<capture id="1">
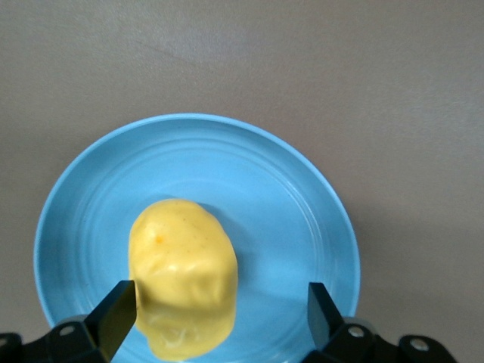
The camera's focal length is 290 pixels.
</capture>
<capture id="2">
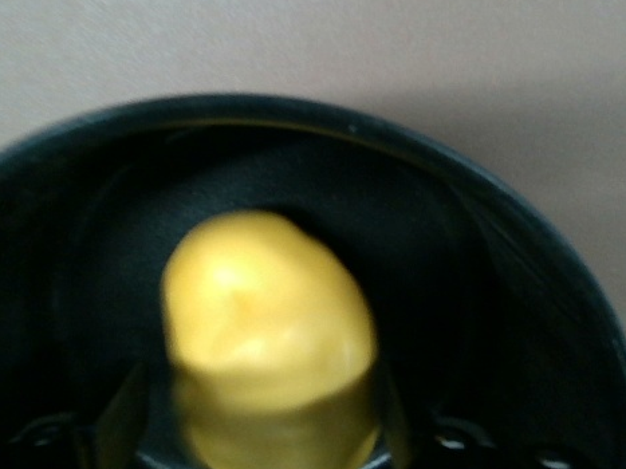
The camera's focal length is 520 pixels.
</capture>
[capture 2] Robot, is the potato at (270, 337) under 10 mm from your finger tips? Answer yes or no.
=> No
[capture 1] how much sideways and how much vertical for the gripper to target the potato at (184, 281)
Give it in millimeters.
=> 20 mm to the left; 11 mm up
